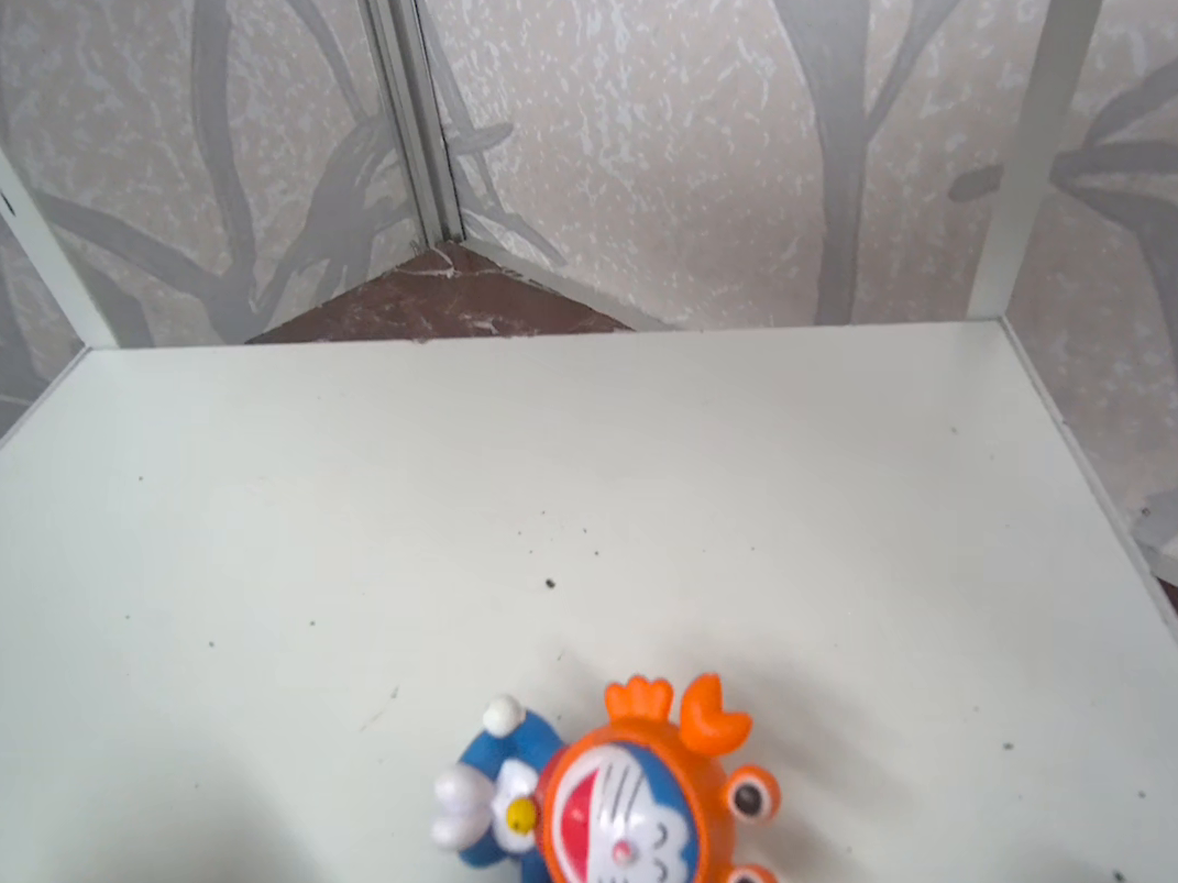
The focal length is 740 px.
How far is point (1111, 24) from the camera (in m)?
0.303
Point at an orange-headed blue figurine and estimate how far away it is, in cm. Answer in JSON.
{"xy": [612, 812], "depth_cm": 10.2}
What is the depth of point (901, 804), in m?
0.128
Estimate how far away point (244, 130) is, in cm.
55.4
